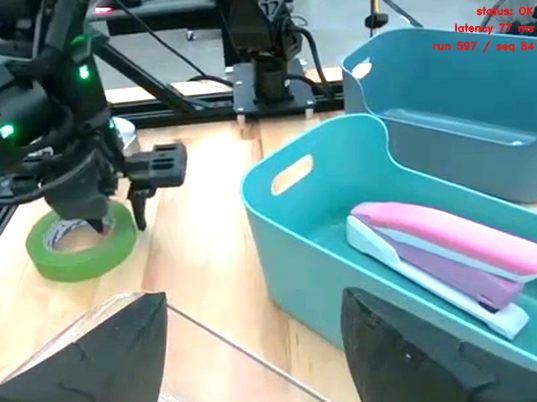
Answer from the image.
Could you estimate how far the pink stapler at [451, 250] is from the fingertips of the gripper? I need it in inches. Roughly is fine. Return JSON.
{"answer_in": 12}
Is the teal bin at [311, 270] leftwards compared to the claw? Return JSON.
{"answer": false}
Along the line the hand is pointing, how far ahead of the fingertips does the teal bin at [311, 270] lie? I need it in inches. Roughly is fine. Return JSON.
{"answer_in": 7}
